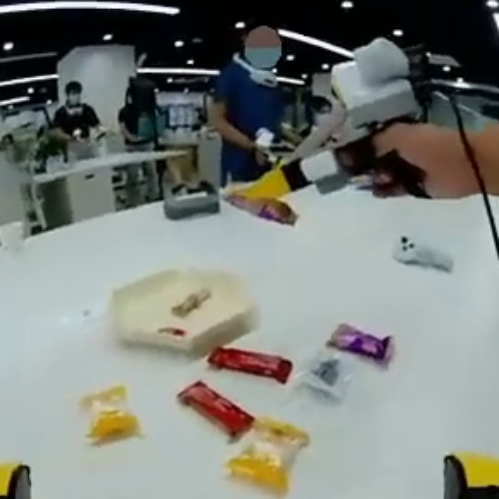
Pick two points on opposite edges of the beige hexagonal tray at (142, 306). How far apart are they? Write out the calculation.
Physical span ≈ 20.7 cm
Opposite edges: (111, 312), (256, 312)
Span in pixels = 256 − 111 = 145 px
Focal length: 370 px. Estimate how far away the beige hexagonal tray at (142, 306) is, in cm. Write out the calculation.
Depth = focal length × physical span / span in pixels = 370 × 20.7 / 145 = 52.8 cm
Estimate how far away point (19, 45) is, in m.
3.860
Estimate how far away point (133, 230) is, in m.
0.943
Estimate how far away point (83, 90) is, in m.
4.771
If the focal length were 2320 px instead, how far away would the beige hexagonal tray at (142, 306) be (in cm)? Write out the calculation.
Depth = focal length × physical span / span in pixels = 2320 × 20.7 / 145 = 331.2 cm
